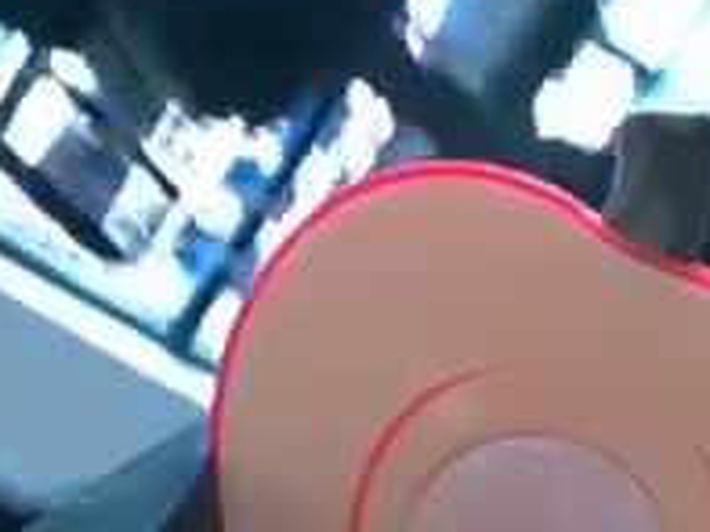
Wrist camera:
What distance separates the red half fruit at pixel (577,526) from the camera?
8.7 cm
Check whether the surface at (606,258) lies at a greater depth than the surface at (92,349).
no
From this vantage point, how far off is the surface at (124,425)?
364.4 cm
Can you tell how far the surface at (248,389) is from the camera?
9.3 cm
